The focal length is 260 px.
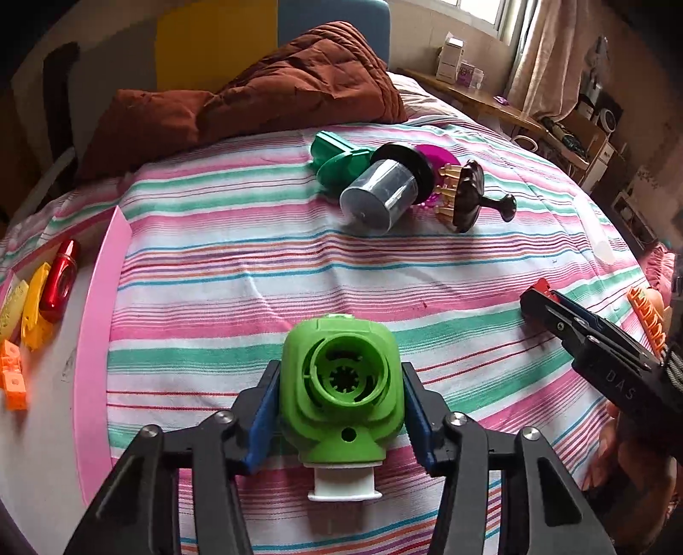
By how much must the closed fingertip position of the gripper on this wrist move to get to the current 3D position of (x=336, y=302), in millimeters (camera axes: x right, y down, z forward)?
(-1, -33, 20)

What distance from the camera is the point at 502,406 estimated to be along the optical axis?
12.3 centimetres

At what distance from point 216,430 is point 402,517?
0.092 meters

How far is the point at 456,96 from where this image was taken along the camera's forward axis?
1.997ft

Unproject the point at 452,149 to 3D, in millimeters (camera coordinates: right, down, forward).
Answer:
(163, -215, 307)

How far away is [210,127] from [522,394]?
38.6cm

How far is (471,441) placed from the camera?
64 millimetres

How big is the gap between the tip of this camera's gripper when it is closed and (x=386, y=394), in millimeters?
44

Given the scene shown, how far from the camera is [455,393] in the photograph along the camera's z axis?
12.7cm

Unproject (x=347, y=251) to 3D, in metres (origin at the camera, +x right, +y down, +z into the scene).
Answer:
(0.006, -0.032, 0.174)

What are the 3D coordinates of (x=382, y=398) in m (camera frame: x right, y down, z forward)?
(0.016, 0.036, 0.089)

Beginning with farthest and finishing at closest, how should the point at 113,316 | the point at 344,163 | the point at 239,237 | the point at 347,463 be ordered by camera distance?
the point at 344,163, the point at 239,237, the point at 113,316, the point at 347,463

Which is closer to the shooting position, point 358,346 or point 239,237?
point 358,346

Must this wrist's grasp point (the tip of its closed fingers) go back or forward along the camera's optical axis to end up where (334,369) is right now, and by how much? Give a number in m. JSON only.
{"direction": "back", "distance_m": 0.037}

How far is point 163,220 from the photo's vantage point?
6.74 inches

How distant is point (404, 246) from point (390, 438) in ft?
0.448

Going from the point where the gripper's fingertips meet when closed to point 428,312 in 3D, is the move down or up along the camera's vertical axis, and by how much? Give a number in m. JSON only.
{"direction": "up", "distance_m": 0.026}

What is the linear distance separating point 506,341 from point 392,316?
83 millimetres

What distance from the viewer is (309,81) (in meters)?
0.264

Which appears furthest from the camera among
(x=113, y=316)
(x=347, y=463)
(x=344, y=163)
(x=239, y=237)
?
(x=344, y=163)

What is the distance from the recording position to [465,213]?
0.179 metres

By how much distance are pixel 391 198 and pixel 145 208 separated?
206mm

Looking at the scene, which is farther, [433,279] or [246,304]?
[433,279]

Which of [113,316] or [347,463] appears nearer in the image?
[347,463]

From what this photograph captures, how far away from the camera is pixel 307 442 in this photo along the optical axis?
84 millimetres

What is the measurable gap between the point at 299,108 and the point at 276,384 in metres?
0.314

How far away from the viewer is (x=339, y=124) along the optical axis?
0.992 feet
